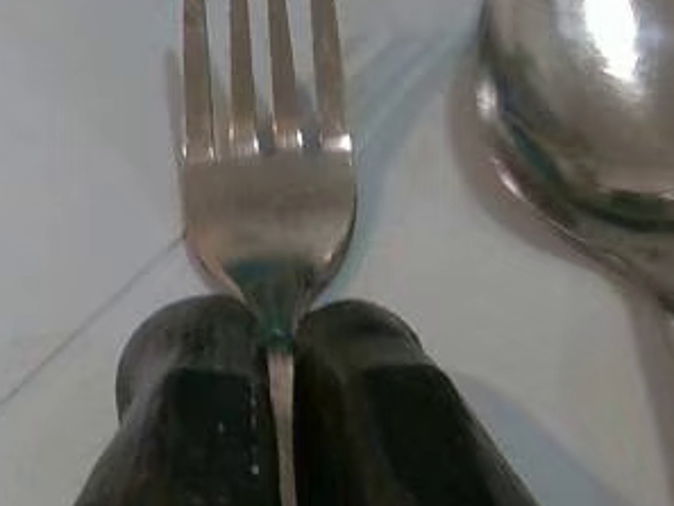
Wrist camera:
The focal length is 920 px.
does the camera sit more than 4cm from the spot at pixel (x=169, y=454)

Yes.

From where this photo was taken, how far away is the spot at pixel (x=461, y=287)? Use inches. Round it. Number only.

5

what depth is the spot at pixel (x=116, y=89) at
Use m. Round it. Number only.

0.14

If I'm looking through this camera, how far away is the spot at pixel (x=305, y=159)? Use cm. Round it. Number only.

13

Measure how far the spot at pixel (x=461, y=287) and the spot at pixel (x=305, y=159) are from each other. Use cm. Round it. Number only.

3

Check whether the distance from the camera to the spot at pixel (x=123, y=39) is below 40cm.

Yes.

